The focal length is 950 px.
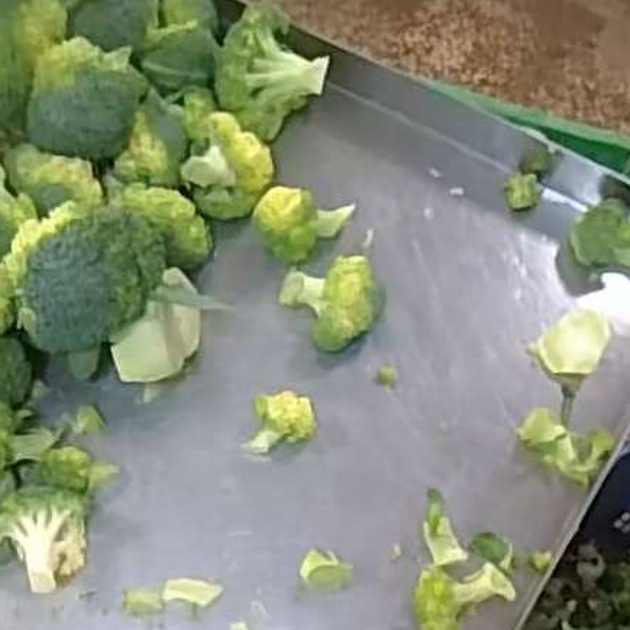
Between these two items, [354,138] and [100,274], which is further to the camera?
[354,138]

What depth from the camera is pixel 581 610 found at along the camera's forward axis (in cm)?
115.6

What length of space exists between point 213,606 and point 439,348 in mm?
185

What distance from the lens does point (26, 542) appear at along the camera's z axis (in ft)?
1.51

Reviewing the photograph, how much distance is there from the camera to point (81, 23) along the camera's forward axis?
1.782 feet

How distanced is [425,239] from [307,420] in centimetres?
13.3

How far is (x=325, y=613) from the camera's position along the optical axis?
465 mm

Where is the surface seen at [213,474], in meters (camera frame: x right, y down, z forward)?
(-0.054, 0.086, 0.500)

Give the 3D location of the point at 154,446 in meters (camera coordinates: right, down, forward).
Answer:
(-0.087, 0.072, 0.509)

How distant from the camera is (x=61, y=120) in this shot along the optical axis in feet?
1.62

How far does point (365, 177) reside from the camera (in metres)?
0.57

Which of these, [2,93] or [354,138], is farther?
[354,138]

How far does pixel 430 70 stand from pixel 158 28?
108.5cm

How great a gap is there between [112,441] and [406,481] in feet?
0.52

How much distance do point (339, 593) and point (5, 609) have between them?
0.566ft

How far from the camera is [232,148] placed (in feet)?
1.75

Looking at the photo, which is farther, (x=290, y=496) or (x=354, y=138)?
(x=354, y=138)

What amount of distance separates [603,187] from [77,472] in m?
0.33

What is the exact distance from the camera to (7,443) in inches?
18.73

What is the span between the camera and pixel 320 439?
504 millimetres

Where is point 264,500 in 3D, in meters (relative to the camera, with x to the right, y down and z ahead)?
(-0.027, 0.098, 0.492)
